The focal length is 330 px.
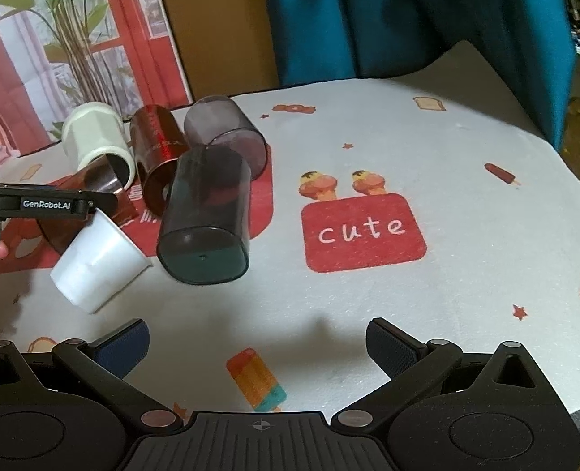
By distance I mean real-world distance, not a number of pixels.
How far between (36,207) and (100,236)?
0.176 ft

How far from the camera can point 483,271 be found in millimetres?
219

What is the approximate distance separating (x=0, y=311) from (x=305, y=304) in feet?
1.007

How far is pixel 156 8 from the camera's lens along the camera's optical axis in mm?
548

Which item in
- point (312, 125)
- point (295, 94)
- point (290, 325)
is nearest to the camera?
point (290, 325)

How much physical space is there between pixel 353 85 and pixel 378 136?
159 millimetres

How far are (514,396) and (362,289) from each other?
170 millimetres

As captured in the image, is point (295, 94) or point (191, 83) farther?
point (191, 83)

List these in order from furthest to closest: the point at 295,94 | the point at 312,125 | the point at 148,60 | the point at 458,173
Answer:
1. the point at 148,60
2. the point at 295,94
3. the point at 312,125
4. the point at 458,173

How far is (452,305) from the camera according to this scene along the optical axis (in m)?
0.205

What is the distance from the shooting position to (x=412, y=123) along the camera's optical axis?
37.2cm

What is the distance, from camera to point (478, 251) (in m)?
0.232

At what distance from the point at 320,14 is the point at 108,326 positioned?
471 millimetres

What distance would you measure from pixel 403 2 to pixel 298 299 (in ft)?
1.416

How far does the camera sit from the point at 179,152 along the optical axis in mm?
275

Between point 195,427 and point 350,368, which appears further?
point 350,368

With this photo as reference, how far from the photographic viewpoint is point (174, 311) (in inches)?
9.01

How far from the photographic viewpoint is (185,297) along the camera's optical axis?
23.7cm

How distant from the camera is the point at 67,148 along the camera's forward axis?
33.3 centimetres

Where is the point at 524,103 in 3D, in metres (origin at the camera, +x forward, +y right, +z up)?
(0.341, 0.318, 0.175)

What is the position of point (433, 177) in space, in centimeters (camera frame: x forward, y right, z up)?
(29.9, 13.9, 5.5)

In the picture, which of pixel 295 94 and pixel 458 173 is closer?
pixel 458 173

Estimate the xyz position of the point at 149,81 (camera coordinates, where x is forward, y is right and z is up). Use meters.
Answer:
(0.652, -0.309, 0.352)
